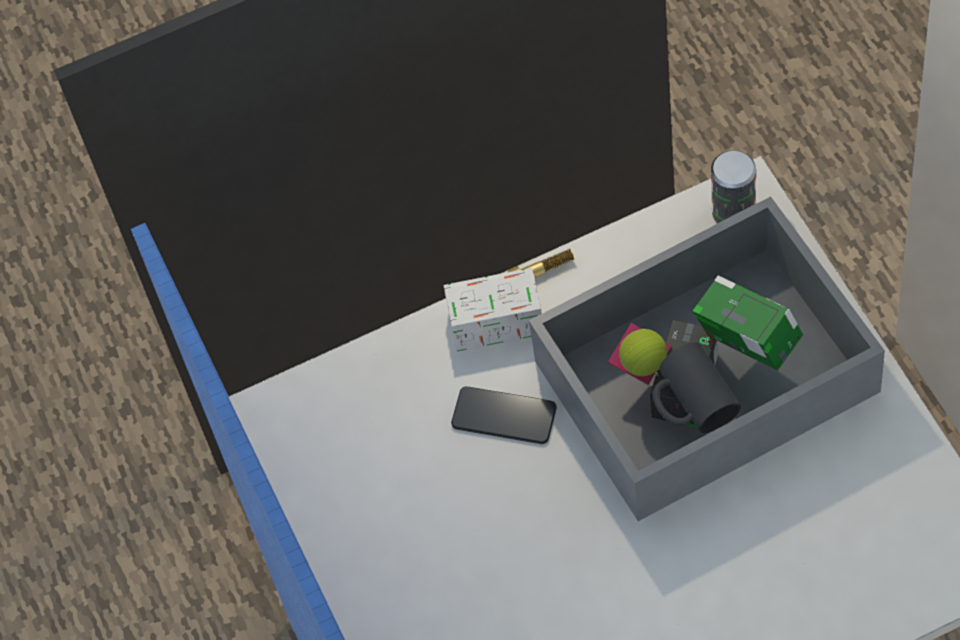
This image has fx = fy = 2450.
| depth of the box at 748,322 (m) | 3.38 |
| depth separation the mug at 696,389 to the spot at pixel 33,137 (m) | 1.50 |
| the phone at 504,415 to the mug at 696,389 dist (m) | 0.31 |
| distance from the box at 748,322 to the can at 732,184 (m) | 0.27 |
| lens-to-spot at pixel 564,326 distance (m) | 3.51 |
